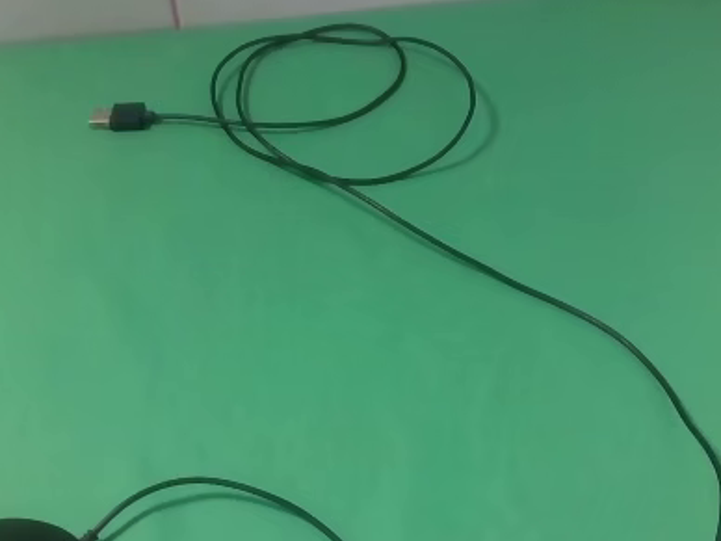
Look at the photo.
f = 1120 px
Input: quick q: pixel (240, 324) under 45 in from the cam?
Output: yes
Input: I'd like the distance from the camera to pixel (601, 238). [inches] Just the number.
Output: 20.9
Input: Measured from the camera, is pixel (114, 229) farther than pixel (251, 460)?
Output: yes
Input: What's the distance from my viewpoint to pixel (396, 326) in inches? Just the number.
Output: 19.5
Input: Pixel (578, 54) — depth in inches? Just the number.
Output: 25.2
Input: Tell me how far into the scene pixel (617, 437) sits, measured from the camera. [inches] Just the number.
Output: 17.5
